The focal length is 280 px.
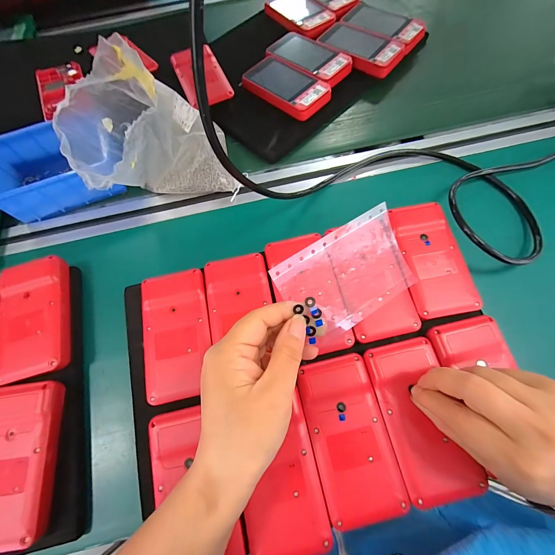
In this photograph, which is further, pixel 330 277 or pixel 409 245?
pixel 409 245

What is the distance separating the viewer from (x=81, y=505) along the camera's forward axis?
23.5 centimetres

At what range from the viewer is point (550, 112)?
0.376 m

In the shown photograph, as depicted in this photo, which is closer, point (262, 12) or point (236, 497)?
point (236, 497)

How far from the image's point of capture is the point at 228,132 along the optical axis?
384 mm

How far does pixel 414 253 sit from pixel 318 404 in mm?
172

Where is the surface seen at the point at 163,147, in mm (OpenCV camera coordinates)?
(-119, -136, 290)

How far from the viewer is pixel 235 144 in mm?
375

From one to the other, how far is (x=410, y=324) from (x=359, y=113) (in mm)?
314

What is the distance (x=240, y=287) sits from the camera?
273 mm

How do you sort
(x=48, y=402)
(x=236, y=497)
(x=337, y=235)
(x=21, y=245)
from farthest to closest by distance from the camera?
(x=21, y=245) > (x=48, y=402) > (x=337, y=235) > (x=236, y=497)

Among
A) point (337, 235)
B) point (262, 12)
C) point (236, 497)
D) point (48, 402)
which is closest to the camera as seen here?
point (236, 497)

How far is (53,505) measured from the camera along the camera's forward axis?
0.753 feet

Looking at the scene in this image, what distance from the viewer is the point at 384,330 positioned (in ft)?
0.834

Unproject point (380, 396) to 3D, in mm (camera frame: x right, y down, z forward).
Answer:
(87, 101, 234)

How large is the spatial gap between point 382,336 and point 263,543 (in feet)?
0.604

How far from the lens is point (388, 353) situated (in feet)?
0.803

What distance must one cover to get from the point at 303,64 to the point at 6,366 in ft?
1.644

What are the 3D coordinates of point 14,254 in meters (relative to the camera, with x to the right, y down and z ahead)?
(-0.313, -0.027, 0.330)

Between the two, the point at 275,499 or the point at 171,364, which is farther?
the point at 171,364

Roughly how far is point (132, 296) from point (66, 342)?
71 mm

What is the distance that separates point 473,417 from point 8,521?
0.355 metres

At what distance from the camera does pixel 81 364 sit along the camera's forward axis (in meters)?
0.277
